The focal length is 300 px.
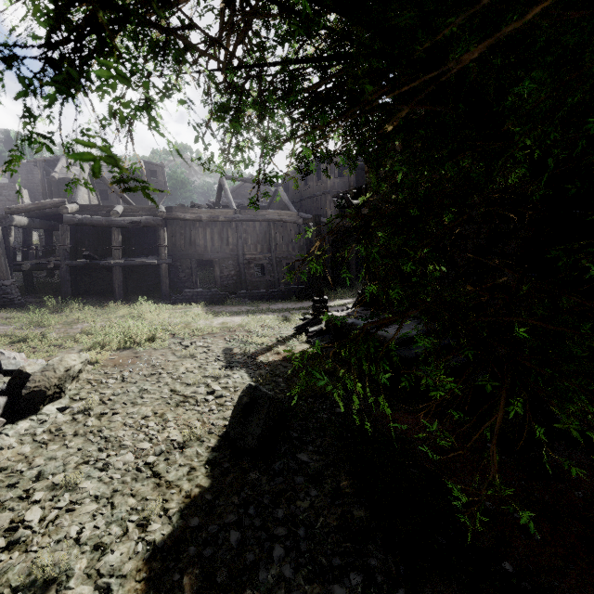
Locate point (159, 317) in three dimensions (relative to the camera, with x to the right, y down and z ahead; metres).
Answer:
(-6.00, 0.91, 12.93)

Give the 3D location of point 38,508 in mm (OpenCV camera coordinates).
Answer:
(-3393, 2772, 3898)

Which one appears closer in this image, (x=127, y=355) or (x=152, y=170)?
(x=127, y=355)

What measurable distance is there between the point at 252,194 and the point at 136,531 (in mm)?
39252

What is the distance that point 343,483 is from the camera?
458cm

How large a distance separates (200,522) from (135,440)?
7.04 ft

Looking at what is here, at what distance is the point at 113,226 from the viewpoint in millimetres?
15750

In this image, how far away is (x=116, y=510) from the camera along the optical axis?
156 inches

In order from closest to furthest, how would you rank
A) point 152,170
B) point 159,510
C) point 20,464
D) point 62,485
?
point 159,510 → point 62,485 → point 20,464 → point 152,170

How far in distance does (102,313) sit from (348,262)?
2009 cm

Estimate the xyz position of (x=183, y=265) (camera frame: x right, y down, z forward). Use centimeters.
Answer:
(-742, -203, 1939)

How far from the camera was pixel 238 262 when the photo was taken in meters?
20.7

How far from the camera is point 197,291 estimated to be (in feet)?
54.2

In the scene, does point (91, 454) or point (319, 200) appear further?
point (319, 200)

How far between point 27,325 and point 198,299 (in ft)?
24.4

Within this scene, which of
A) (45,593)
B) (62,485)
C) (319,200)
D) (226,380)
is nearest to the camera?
(45,593)

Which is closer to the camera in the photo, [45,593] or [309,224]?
[45,593]

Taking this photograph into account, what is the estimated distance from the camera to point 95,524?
146 inches

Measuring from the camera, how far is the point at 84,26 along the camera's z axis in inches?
26.4

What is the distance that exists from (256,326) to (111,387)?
6.01 m

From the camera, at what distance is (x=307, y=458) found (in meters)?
5.00

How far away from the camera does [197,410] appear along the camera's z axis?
6.20m

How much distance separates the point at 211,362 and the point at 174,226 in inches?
518
